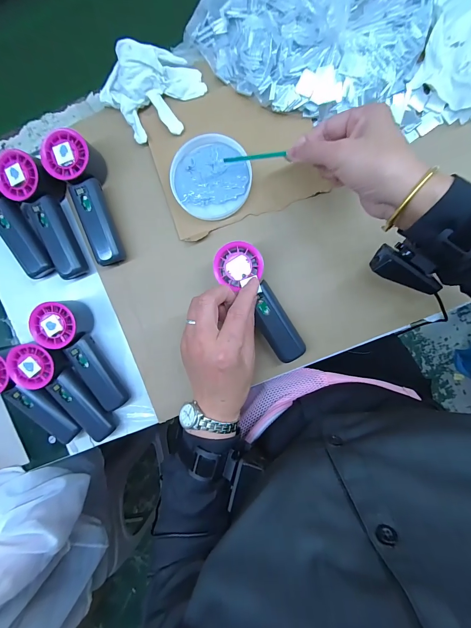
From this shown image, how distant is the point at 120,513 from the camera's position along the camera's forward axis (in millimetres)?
768

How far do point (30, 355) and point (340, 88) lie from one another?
48.8 cm

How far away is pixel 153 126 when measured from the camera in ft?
1.239

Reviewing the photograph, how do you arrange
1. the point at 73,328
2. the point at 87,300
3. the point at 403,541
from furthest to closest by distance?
the point at 87,300 > the point at 73,328 > the point at 403,541

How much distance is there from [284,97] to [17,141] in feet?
1.191

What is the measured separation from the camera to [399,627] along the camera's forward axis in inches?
5.29

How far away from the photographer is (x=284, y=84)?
349 mm

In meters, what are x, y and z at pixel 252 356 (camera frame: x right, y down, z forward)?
(0.018, 0.046, 0.318)

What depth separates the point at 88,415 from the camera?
14.99 inches

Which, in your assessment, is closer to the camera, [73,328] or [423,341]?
[73,328]

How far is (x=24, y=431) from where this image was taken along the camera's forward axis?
0.413 m

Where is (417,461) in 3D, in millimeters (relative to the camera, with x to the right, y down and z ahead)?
(124, 101, 200)

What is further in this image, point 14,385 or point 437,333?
point 437,333

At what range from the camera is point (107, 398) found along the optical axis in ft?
1.251

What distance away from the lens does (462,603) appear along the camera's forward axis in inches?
5.43

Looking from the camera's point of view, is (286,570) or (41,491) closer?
(286,570)

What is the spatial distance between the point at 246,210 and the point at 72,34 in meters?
0.398

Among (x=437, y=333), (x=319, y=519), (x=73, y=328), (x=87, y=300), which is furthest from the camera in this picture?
(x=437, y=333)

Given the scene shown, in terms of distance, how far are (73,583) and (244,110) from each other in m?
0.815

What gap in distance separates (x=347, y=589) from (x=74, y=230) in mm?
451

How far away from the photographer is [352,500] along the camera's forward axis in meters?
0.200

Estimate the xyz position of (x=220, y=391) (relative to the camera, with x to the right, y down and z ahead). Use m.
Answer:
(-0.015, 0.078, 0.296)

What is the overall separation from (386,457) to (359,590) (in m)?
0.084
